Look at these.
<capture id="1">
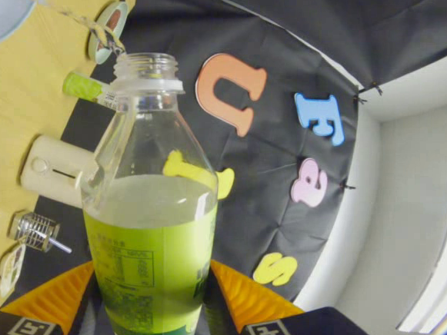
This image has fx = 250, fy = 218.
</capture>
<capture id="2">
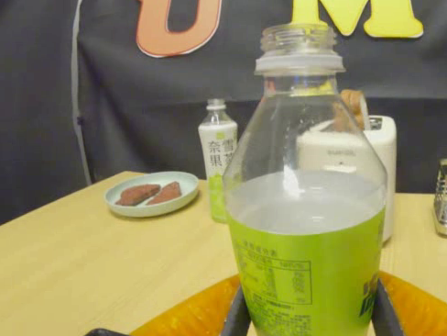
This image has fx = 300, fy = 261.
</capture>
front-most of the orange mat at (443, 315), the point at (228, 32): the orange mat at (443, 315)
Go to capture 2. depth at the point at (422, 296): 0.092 m
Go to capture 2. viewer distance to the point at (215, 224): 0.471 m
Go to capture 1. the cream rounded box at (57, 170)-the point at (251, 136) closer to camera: the cream rounded box at (57, 170)
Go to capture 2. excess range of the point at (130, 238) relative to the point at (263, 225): 0.360 m
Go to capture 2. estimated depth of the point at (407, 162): 0.563 m
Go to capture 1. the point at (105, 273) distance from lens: 0.091 m
